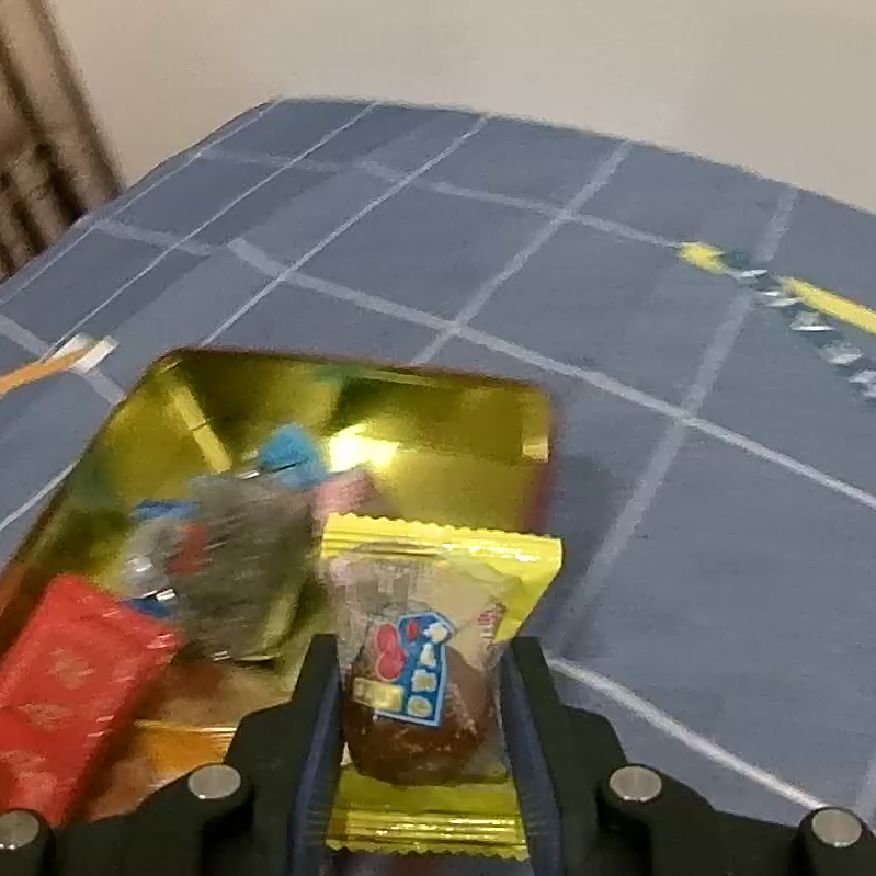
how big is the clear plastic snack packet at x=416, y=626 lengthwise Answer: Approx. 1.6 inches
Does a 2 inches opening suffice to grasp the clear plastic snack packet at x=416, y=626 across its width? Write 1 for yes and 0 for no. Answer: 1
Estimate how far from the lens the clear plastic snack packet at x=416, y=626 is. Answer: Approx. 4.1 inches
